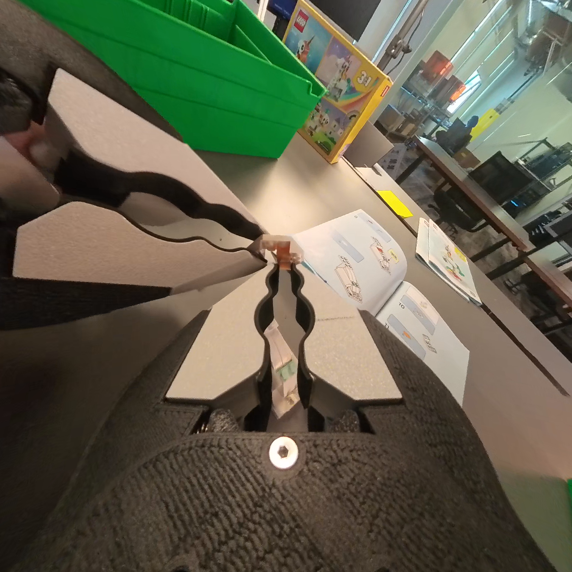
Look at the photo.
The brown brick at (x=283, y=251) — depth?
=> Roughly 5.4 in.
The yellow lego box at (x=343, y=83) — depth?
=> Roughly 15.1 in.
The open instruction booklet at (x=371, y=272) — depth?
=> Roughly 10.3 in.
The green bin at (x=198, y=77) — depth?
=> Roughly 8.0 in.
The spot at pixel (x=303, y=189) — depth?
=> Roughly 13.6 in.
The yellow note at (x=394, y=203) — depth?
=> Roughly 20.3 in.
